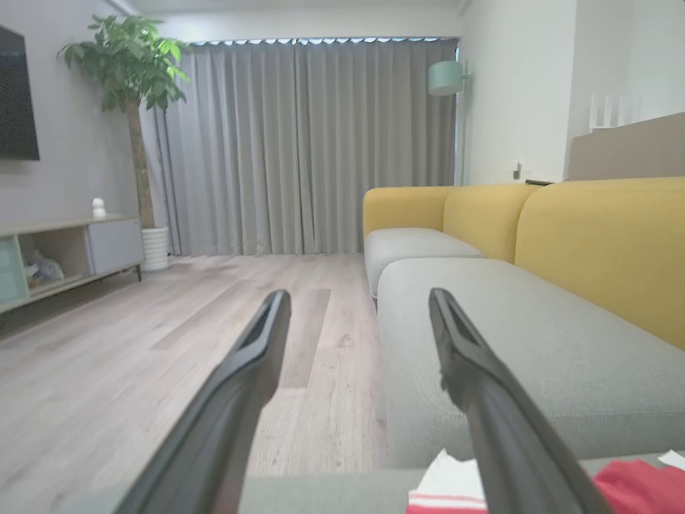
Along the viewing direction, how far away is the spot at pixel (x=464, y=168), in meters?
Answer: About 3.159 m from the camera.
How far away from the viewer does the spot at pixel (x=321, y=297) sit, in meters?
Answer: Roughly 2.159 m from the viewpoint.
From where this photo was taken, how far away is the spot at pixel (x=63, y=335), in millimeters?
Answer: It's roughly 1645 mm from the lens.
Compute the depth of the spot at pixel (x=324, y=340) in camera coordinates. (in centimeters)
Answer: Depth: 151.8 cm.
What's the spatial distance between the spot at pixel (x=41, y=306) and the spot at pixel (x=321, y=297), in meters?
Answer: I get 1.697 m.
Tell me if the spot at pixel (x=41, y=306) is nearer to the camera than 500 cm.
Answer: Yes.
